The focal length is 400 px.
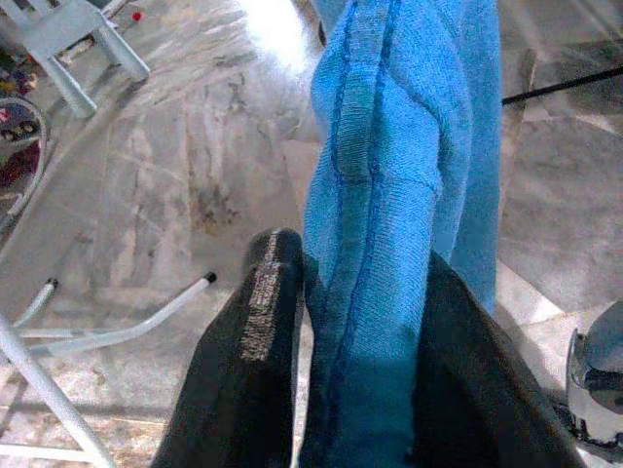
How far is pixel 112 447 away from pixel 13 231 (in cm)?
79.9

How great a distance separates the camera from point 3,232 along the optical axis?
122.6cm

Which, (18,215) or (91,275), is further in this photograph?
(18,215)

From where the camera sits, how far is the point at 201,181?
1.15 meters

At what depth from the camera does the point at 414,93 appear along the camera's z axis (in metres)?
0.08

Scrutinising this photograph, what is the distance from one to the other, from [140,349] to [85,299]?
239 millimetres

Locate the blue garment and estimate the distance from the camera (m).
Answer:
(380, 196), 0.071 m

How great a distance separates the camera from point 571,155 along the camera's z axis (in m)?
0.93

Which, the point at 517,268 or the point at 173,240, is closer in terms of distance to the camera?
the point at 517,268

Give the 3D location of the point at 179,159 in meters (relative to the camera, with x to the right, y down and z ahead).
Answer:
(-0.421, -0.229, 1.231)

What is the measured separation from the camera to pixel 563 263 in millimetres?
799

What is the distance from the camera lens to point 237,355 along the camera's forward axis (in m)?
0.06

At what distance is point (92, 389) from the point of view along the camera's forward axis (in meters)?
0.88

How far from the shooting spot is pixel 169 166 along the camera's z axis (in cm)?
122.2

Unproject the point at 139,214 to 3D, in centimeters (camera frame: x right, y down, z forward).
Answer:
(-50.3, -5.5, 113.3)

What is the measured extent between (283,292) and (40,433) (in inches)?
42.12

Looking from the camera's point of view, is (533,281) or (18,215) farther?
(18,215)
